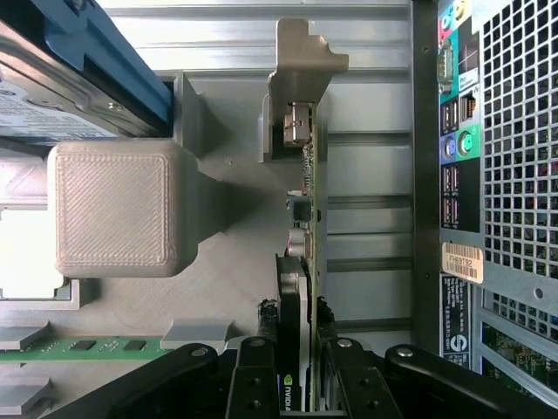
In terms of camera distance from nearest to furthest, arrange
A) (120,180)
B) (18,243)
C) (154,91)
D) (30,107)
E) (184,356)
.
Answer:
(120,180), (184,356), (30,107), (154,91), (18,243)

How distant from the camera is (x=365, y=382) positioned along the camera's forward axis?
0.274 feet

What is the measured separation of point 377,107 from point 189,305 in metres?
0.17

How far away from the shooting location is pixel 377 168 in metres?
0.22

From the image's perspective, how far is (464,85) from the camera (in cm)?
17.3

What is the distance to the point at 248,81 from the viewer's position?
0.692 feet

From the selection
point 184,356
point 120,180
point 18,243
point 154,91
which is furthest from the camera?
point 18,243

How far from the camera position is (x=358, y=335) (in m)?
0.22

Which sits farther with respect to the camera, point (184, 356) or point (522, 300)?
point (522, 300)

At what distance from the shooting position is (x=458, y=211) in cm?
18.1

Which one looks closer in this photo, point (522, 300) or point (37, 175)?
point (522, 300)

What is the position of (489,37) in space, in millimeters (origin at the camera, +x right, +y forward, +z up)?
(96, 154, 80)

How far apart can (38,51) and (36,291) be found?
15.9cm

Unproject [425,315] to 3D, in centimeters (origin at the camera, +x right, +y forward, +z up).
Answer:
(8.9, 20.5, -6.1)

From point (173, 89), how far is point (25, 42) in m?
0.10

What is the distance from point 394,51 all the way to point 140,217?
204mm

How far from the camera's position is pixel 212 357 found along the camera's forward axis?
97mm

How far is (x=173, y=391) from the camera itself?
8.9 cm

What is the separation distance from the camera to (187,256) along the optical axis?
0.07 meters

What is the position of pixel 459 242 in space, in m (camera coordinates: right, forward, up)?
(0.096, 0.181, -0.015)

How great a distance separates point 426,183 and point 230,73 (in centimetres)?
13.6

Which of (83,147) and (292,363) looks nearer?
(83,147)

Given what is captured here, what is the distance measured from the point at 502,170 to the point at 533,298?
0.05 metres
